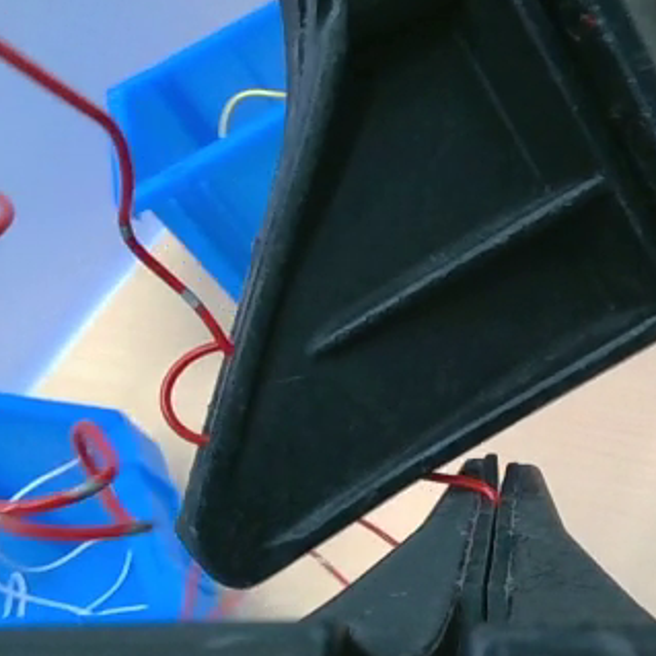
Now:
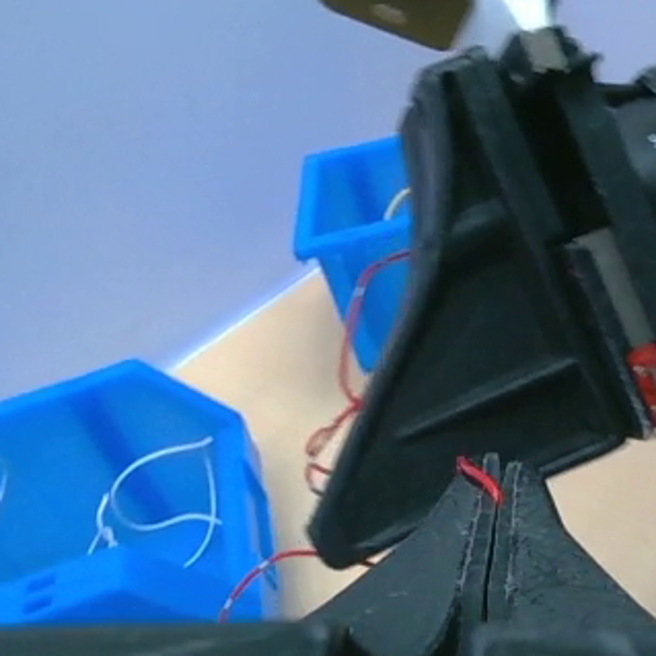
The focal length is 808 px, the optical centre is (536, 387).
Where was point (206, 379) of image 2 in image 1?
[83, 372]
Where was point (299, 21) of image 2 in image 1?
out of view
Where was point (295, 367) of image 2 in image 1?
[175, 332]
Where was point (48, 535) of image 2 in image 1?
out of view
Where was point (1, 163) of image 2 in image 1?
out of view
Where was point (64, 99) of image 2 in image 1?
out of view
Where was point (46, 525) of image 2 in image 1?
out of view
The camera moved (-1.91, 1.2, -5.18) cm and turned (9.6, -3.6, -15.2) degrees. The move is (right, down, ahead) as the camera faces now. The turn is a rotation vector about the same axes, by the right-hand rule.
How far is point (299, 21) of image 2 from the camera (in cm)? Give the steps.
In image 1: out of view, so can't triangulate
Estimated depth ≈ 62.8 cm
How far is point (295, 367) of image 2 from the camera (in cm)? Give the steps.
In image 1: (175, 332)
Lens distortion: small
With the camera's turn undone = (175, 332) rotated by (-9.6, 3.6, 15.2) degrees = (244, 382)
Shift in x = 244 - 295 = -51 px
Pixels from centre = 244 - 536 = -292 px
Depth = (focal length * move right - pixels from centre * move ahead) / shift = (808 * (-1.91) - (-292) * (-5.18)) / (-51) = (-1543.28 - 1512.56) / (-51) = -3055.84 / (-51) = 59.9 cm
